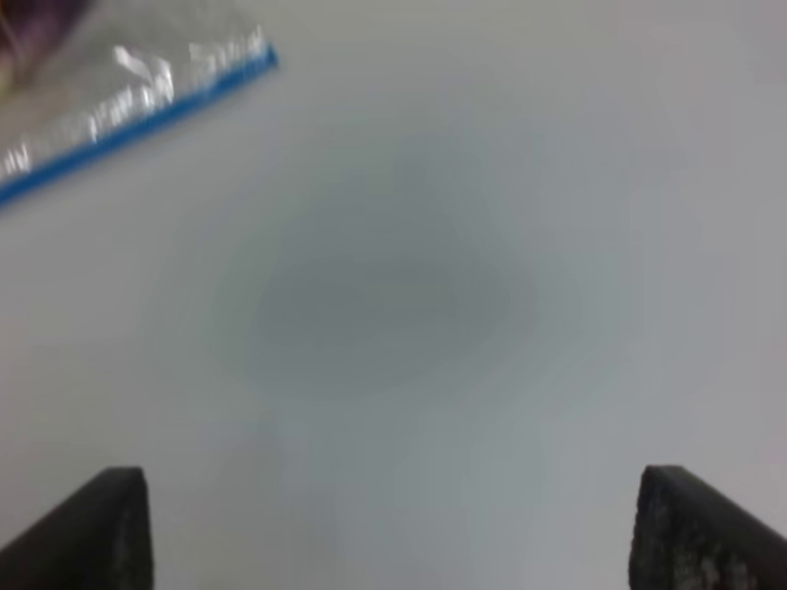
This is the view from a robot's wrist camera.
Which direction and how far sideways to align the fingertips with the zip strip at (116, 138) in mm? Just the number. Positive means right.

-146

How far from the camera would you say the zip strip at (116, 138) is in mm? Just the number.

466

